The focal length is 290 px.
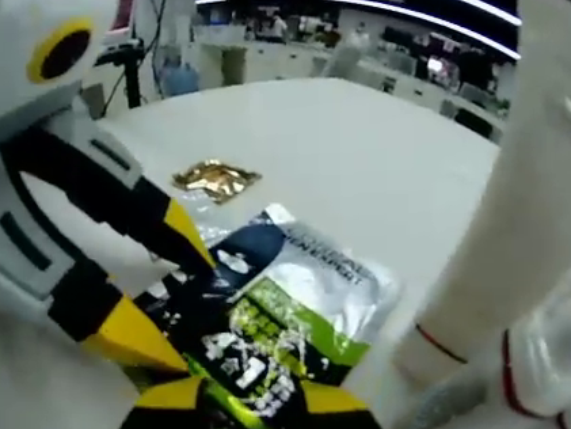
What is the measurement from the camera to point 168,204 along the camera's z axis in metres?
0.143

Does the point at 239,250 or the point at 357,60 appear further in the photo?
the point at 357,60

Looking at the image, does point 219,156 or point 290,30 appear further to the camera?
point 290,30

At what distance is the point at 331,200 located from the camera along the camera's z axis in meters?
0.254

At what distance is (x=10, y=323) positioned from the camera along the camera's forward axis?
104 mm

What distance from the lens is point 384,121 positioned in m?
0.542

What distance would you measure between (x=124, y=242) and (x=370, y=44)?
5312 mm

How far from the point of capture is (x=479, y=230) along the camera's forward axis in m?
0.089

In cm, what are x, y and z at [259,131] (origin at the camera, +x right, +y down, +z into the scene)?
(-3.3, -11.5, 38.0)

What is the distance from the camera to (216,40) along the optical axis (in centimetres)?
298.8

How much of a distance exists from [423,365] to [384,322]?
4.1cm

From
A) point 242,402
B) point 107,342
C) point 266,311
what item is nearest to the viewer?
point 107,342

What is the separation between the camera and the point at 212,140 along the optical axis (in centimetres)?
33.7

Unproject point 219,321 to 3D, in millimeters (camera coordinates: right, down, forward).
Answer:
(-34, 55, 137)

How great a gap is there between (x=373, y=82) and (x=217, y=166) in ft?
13.454

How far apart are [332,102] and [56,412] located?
0.663 metres

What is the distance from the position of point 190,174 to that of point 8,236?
20.4 centimetres

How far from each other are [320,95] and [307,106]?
0.141m

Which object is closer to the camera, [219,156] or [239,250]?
[239,250]

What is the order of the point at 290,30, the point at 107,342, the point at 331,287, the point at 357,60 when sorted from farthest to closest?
the point at 290,30 → the point at 357,60 → the point at 331,287 → the point at 107,342

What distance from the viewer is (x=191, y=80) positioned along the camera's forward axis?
310.9 centimetres

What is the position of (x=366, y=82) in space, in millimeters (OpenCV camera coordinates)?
(1165, -1872, 3580)

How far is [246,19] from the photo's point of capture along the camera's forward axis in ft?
13.920
